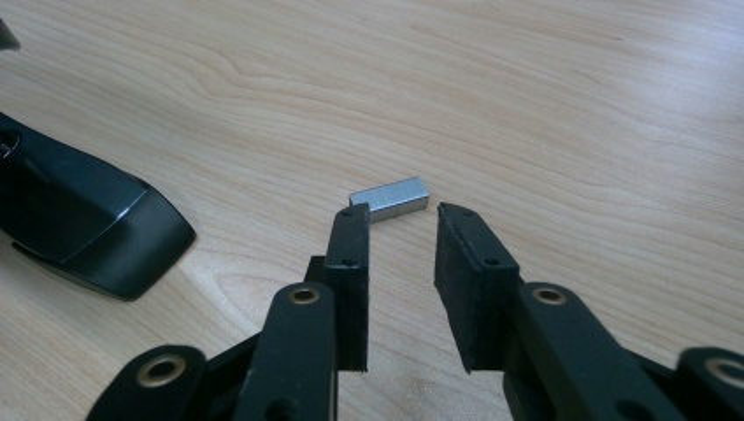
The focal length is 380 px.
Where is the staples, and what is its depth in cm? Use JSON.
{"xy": [390, 197], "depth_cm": 17.3}
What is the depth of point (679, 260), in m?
0.17
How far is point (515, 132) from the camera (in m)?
0.21
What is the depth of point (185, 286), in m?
0.16
